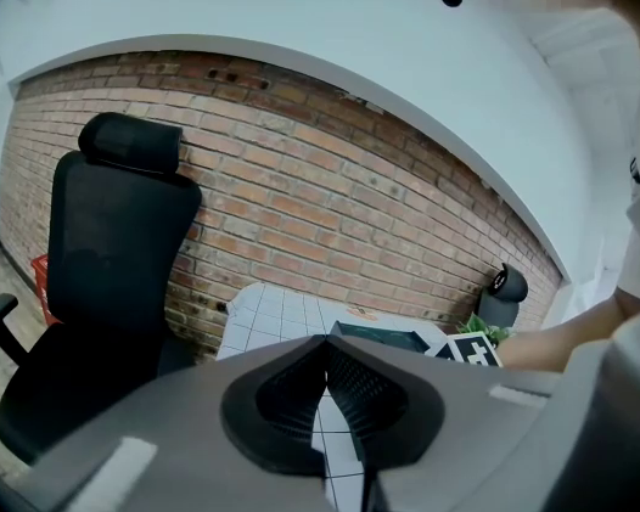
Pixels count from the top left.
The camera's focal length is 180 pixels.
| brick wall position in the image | [337, 203] |
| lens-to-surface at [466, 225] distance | 667 mm |
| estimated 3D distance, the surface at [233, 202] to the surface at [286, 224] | 181 mm |
